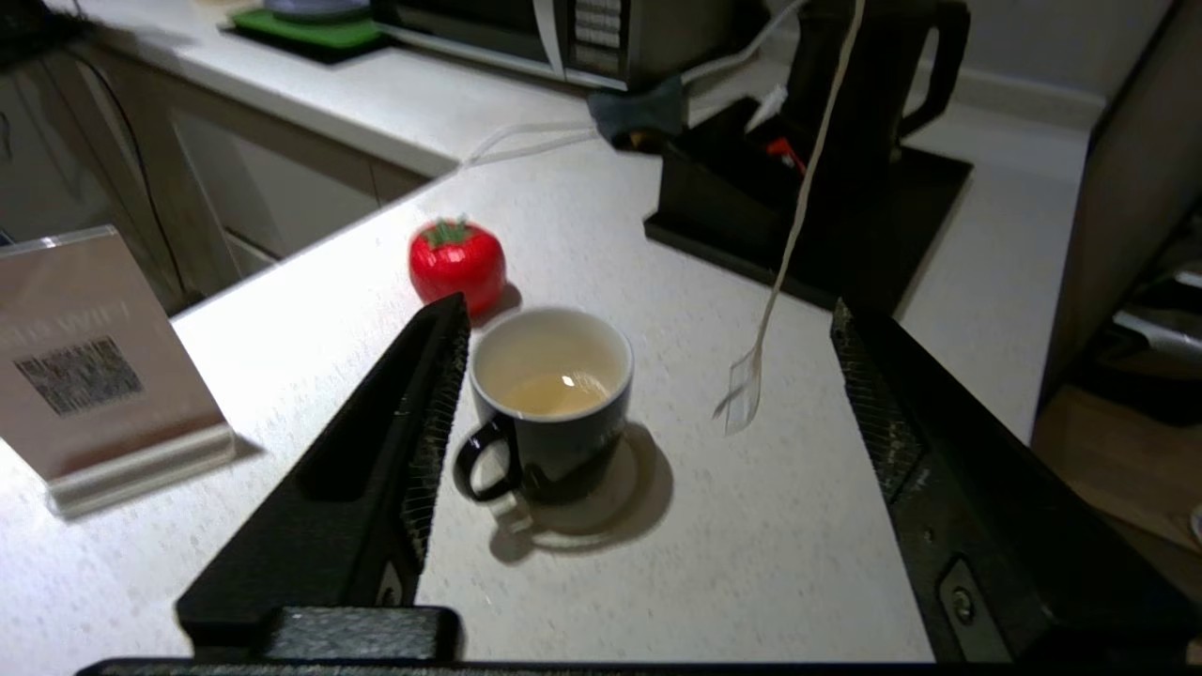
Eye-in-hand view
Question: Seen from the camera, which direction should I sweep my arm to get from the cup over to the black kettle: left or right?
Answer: Right.

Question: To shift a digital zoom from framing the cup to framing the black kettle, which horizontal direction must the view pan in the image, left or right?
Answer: Right.

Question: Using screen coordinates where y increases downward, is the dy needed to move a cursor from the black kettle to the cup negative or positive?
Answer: Positive.

